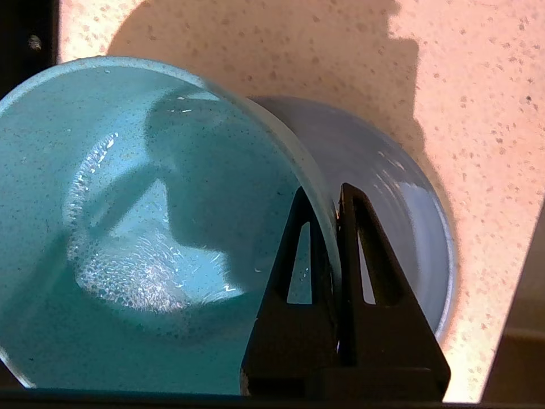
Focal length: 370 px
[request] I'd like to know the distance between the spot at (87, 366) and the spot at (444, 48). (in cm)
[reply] 24
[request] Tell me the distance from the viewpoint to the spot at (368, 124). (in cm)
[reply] 20
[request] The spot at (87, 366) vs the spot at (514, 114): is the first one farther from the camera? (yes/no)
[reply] No
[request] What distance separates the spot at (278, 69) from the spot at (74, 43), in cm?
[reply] 10
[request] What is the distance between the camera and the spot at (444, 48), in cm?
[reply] 20
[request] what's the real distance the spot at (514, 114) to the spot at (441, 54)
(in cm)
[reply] 6
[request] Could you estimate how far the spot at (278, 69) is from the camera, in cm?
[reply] 20
